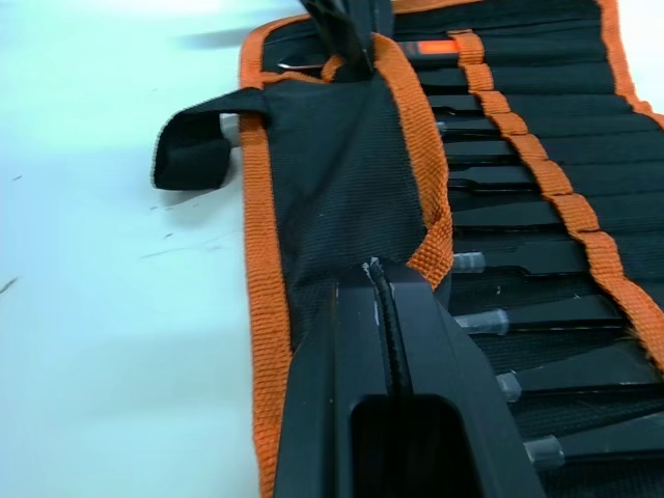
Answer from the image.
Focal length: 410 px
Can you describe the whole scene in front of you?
A black fabric tool roll with orange trim lies open on a white surface. Several dark tools with clear tips sit in a row on the right, held by an orange band, and a black strap sticks out on the left. The dark gripper reaches in from the bottom of the view.

Are the camera and the spot at (224, 311) more than 0.066 m apart? True or false?
true

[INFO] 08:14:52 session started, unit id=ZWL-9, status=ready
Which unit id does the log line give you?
ZWL-9

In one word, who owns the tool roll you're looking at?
Unknown

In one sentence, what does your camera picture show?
It shows an open black tool roll with orange edging, holding a row of tools on a white surface, with a dark gripper in the foreground.

Is it the spot at (365, 75) or the black strap at pixel (197, 140) that's farther from the camera?
the spot at (365, 75)

